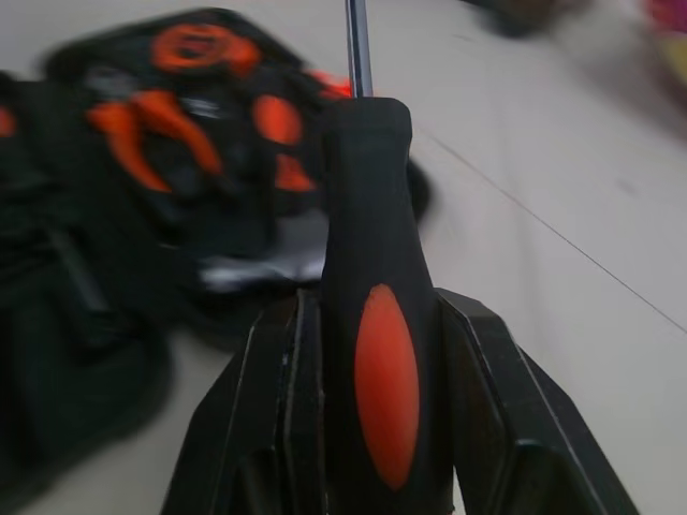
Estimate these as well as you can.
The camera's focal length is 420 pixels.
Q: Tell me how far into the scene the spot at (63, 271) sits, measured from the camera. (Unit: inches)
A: 7.2
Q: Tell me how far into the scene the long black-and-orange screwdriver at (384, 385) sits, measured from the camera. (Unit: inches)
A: 2.8
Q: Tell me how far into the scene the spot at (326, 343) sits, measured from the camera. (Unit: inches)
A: 3.1
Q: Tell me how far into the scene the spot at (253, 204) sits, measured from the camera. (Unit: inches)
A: 8.2
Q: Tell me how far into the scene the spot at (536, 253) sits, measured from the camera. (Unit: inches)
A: 9.5
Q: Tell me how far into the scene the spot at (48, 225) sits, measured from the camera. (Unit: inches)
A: 7.6
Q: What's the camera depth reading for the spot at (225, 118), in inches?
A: 9.2
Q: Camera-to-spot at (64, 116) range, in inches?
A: 9.1
